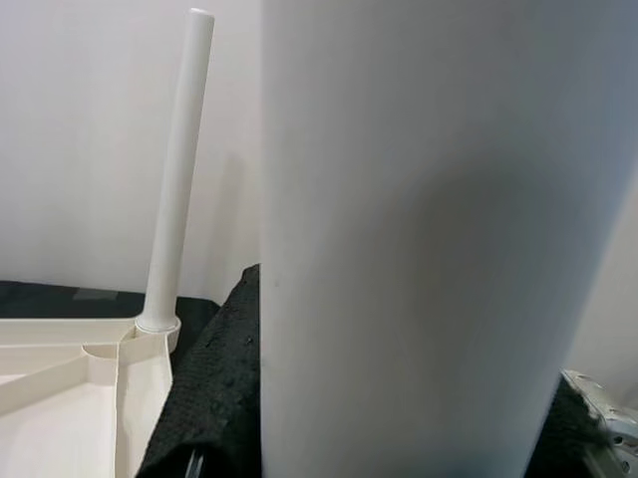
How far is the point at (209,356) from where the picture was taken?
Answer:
6.6 cm
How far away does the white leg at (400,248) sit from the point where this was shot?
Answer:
5.1 cm
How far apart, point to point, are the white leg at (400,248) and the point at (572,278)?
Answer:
2.5 cm
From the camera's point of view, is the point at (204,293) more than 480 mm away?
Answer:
yes
